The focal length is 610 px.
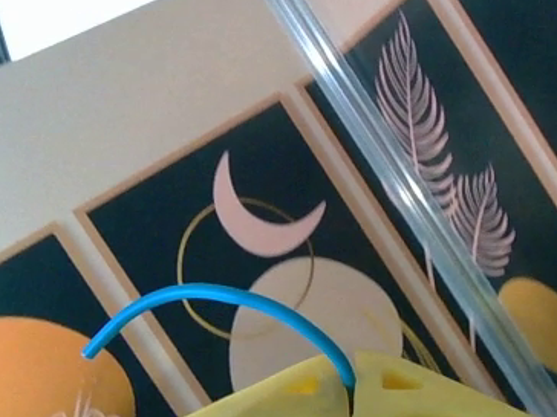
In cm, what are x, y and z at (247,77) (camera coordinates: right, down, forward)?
(-4.4, -19.0, 86.6)

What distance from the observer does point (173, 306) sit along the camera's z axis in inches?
31.35

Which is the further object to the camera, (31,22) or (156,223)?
(31,22)

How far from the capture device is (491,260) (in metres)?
0.859

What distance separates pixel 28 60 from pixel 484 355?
76.8 centimetres

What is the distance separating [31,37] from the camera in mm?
3299

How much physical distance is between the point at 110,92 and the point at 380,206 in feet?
1.355

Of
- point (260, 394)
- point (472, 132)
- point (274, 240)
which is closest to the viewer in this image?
point (260, 394)

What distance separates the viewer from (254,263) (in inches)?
32.91

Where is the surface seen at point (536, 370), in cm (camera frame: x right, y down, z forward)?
(39.5, 24.8, 90.9)

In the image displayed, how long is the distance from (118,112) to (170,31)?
0.138 meters

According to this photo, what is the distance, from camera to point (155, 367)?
2.562ft

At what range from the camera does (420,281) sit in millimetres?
908

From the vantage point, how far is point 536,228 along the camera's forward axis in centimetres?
74.1

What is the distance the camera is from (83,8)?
3117 millimetres

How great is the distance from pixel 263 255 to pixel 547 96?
42.3cm

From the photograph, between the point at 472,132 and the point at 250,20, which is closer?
the point at 472,132
